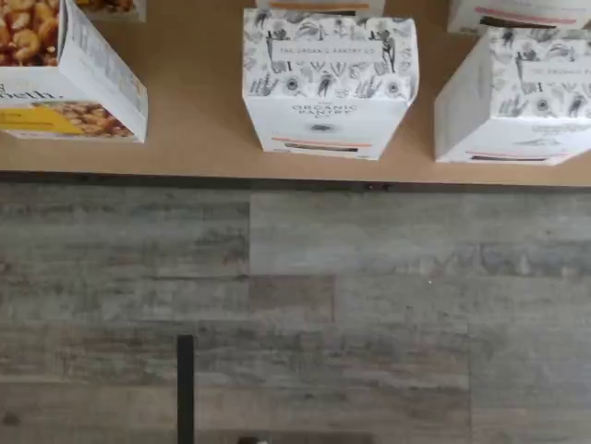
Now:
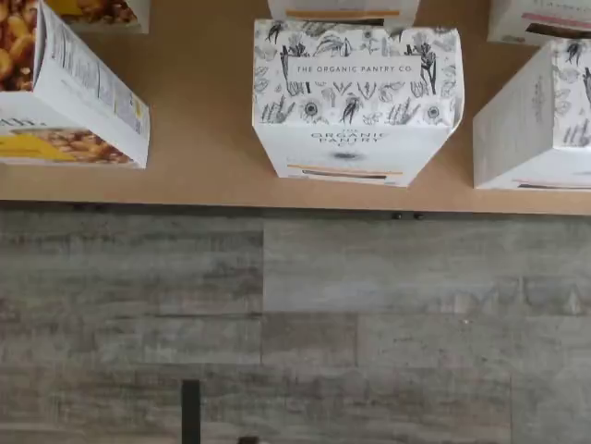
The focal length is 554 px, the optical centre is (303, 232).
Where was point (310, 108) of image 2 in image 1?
[291, 84]
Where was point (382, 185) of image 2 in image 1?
[355, 158]
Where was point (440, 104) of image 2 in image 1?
[398, 81]
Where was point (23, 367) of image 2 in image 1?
[31, 325]
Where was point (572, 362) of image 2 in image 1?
[523, 316]
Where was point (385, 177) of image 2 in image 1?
[357, 149]
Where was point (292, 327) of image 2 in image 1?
[276, 288]
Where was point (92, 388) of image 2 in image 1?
[95, 344]
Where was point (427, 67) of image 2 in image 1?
[387, 50]
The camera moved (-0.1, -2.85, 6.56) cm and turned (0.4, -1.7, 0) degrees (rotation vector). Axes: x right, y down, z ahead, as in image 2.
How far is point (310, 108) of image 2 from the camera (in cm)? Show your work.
Match in image 1: (291, 84)
Lens distortion: small
Without the rotation = (291, 84) rotated by (-0.4, 1.7, 0) degrees = (307, 88)
Disparity in y = 88 - 108 = -20 px
Pixels from centre = 88 - 232 = -144 px
Depth = (focal length * move down - pixels from centre * move ahead) / disparity = (554 * (-2.85) - (-144) * 6.56) / (-20) = (-1578.9 - (-944.64)) / (-20) = -634.26 / (-20) = 31.7 cm
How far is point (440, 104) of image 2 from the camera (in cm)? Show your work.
Match in image 1: (398, 81)
Lens distortion: small
Without the rotation = (398, 81) rotated by (-0.4, 1.7, 0) degrees = (415, 84)
Disparity in x = 415 - 440 = -25 px
Pixels from centre = 415 - 303 = 112 px
Depth = (focal length * move right - pixels from centre * move ahead) / disparity = (554 * (-0.1) - 112 * 6.56) / (-25) = (-55.4 - 734.72) / (-25) = -790.12 / (-25) = 31.6 cm
